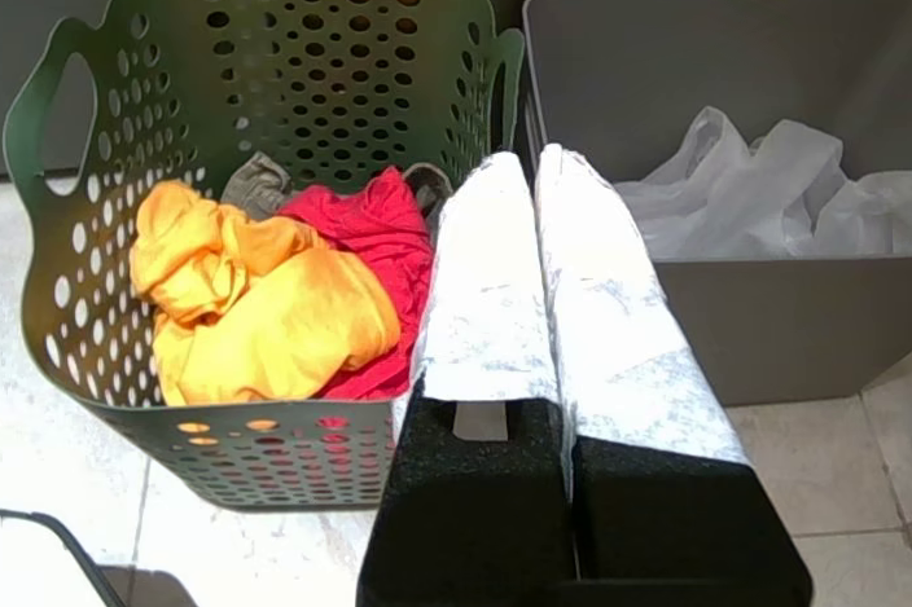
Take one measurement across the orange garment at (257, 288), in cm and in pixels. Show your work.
Physical size ~ 17.5 cm
Opposite edges: (139, 295), (377, 281)
Size in the image = sqrt((377 - 139)**2 + (295 - 281)**2) = 238 px
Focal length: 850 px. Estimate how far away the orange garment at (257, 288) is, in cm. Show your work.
Depth = focal length * physical size / size in the image = 850 * 17.5 / 238 = 62.5 cm
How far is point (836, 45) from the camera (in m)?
0.731
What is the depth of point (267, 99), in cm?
76.2
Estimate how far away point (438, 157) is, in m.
0.784
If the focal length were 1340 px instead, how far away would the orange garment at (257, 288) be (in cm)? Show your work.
Depth = focal length * physical size / size in the image = 1340 * 17.5 / 238 = 98.5 cm
